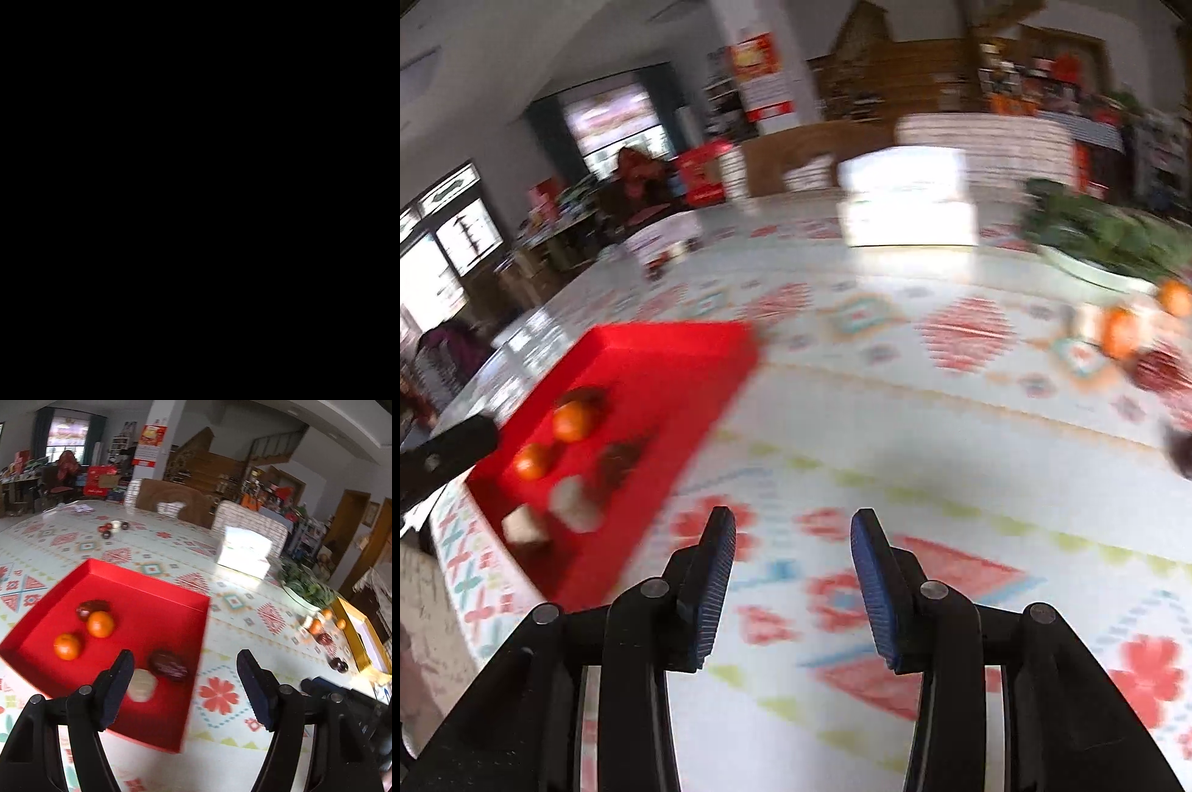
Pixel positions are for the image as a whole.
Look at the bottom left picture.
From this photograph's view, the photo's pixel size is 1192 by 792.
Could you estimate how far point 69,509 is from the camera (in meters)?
0.564

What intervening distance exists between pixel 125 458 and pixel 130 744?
10.144 feet

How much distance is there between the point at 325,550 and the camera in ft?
10.001

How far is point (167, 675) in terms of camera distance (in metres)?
0.190

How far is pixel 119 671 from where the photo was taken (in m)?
0.084

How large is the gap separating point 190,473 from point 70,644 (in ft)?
13.072

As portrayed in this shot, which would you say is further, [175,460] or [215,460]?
[215,460]

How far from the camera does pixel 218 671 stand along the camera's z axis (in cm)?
23.6

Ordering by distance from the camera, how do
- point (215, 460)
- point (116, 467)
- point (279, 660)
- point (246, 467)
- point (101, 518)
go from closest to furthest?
point (279, 660)
point (101, 518)
point (116, 467)
point (246, 467)
point (215, 460)

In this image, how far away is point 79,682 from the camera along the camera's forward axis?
0.161 meters

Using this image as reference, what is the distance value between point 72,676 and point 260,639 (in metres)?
0.295

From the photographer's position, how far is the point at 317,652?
0.328 metres

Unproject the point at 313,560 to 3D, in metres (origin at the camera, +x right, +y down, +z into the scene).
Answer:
(2.474, -0.768, 3.288)

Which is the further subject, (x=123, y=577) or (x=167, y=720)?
(x=123, y=577)

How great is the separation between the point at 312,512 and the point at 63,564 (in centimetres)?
524.0

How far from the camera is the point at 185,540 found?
0.553m

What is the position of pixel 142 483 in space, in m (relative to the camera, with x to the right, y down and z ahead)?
(-0.279, -0.613, 0.839)
